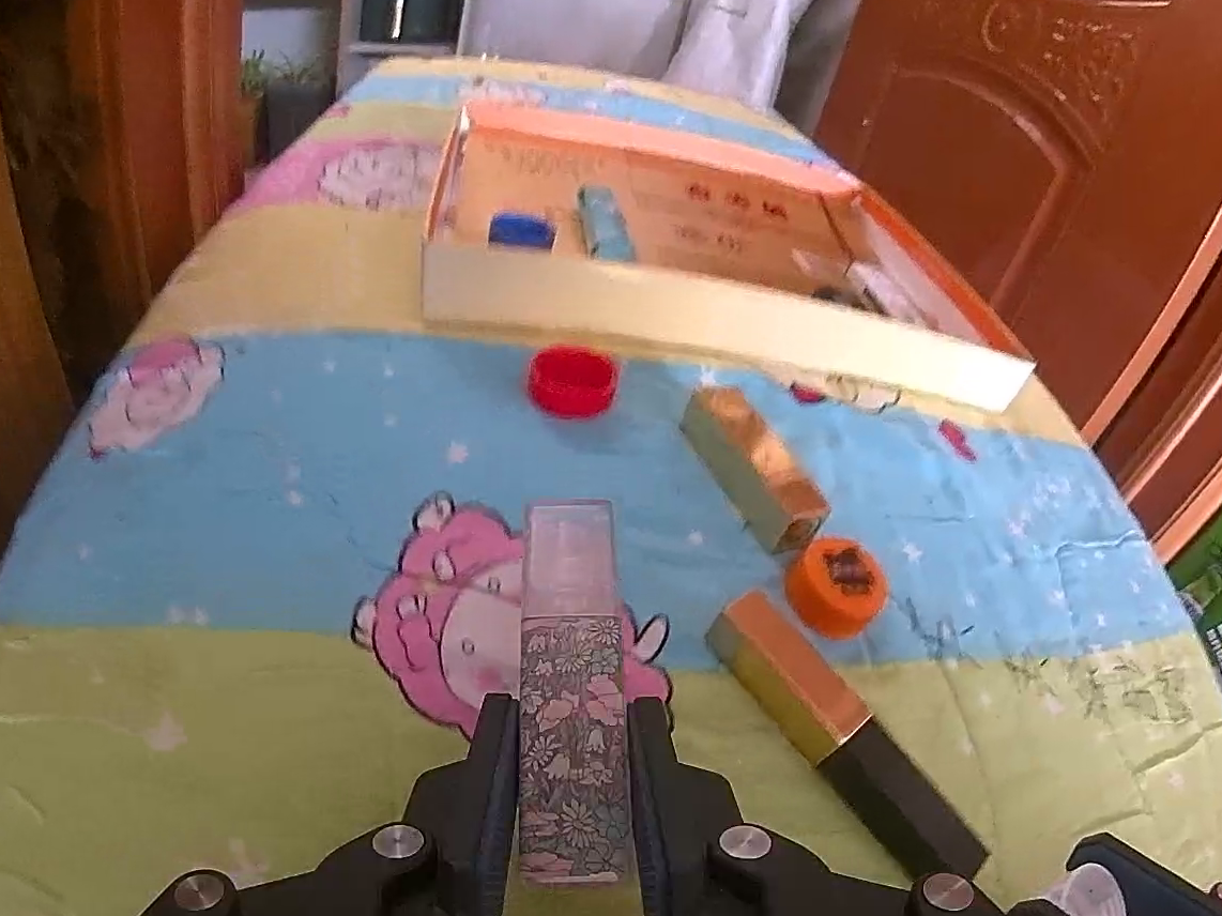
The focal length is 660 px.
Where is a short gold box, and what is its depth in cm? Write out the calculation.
Pixel: (757, 470)
Edges: (722, 489), (787, 443)
Size in pixels = sqrt((787 - 722)**2 + (489 - 443)**2) = 80 px
Real size ~ 2.6 cm
Depth = focal length * real size / size in pixels = 660 * 2.6 / 80 = 21.4 cm
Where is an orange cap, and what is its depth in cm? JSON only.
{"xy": [837, 588], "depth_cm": 17.7}
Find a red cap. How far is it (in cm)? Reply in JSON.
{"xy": [575, 381], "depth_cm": 22.3}
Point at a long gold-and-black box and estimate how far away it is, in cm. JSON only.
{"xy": [837, 721], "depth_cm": 14.8}
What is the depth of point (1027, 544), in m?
0.23
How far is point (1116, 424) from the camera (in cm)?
55.2
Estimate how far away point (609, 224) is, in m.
0.29
